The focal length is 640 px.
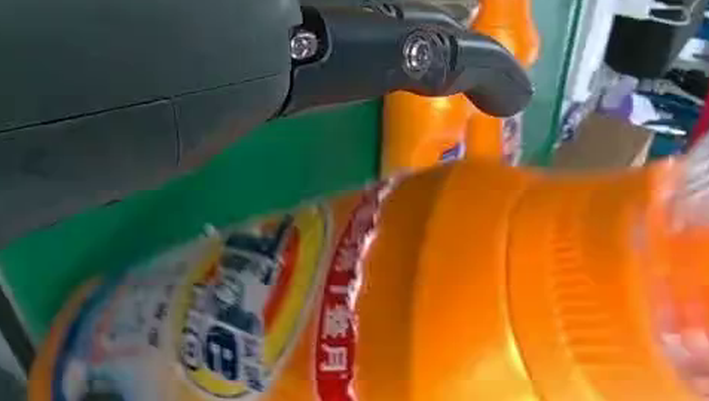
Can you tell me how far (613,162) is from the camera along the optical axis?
982 millimetres

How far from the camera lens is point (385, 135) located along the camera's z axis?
495mm

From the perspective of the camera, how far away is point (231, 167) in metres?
0.381

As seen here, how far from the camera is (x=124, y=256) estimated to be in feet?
1.097

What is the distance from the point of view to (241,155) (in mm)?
386
